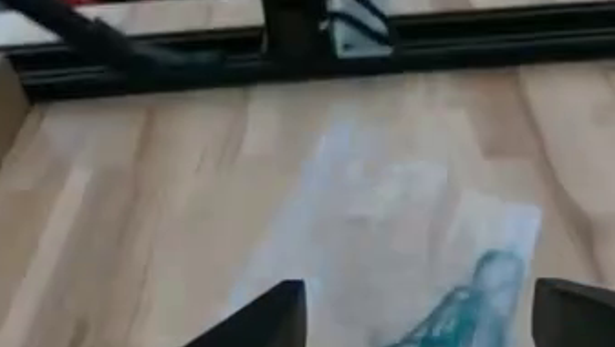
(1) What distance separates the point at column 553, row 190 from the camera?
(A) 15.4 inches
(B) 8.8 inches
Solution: A
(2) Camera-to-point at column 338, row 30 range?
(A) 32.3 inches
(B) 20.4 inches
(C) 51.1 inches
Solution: B
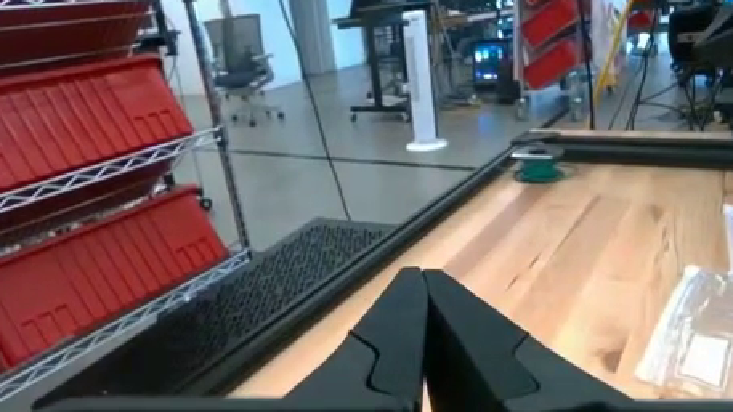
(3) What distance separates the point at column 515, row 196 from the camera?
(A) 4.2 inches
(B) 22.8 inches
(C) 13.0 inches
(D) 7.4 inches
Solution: B
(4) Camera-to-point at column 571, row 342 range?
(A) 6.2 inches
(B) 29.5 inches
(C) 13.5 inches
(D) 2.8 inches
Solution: C
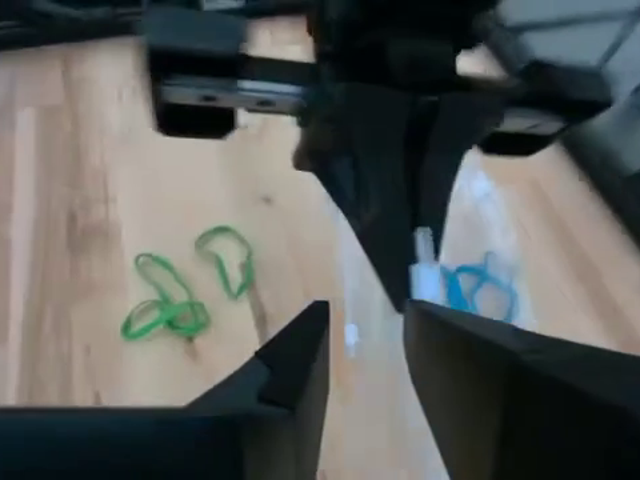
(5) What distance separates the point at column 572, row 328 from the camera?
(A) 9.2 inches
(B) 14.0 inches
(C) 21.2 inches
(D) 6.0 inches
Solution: B
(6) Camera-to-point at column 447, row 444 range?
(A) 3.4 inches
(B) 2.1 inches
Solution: A
